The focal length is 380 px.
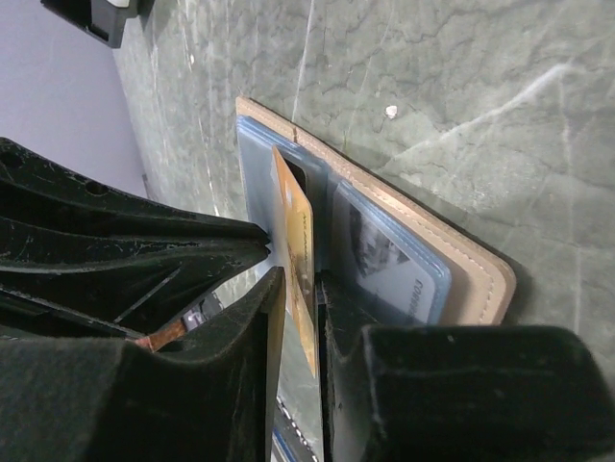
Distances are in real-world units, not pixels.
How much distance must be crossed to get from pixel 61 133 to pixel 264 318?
748 mm

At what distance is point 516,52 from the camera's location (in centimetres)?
7.2

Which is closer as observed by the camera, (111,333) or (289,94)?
(289,94)

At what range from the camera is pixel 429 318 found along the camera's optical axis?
0.336 feet

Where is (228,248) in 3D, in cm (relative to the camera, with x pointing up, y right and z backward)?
(-1.0, -4.0, -17.5)

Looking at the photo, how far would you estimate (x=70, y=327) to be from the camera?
167mm

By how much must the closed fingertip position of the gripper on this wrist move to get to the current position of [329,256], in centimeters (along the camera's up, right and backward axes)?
(0.6, 0.9, -0.1)

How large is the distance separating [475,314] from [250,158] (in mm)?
130

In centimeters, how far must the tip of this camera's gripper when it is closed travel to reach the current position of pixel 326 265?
0.9

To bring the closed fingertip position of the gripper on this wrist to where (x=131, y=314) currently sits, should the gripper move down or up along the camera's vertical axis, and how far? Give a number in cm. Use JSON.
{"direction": "down", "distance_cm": 2.4}

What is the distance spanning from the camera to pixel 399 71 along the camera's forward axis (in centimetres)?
9.9

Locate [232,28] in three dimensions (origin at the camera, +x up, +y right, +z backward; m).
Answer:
(0.099, -0.041, -0.185)

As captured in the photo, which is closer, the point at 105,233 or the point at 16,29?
the point at 105,233

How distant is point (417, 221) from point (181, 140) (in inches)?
12.51

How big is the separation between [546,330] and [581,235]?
47 millimetres

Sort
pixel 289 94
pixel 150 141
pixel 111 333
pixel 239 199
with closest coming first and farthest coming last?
1. pixel 289 94
2. pixel 111 333
3. pixel 239 199
4. pixel 150 141

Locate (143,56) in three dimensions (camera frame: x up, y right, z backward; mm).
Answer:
(190, -189, -414)

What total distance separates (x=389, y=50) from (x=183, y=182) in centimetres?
36.1

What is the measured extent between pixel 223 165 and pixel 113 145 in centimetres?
56.9

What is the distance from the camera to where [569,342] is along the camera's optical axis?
34 mm

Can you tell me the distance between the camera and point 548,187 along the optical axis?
0.074 m

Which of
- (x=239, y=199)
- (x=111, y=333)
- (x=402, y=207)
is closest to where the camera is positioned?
(x=402, y=207)

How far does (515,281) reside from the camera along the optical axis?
0.086m

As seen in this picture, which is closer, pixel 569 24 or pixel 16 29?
pixel 569 24

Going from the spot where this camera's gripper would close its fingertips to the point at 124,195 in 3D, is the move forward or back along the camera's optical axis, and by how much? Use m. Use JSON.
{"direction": "forward", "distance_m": 0.027}

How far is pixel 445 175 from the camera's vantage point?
0.314 ft

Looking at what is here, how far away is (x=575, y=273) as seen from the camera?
74 mm
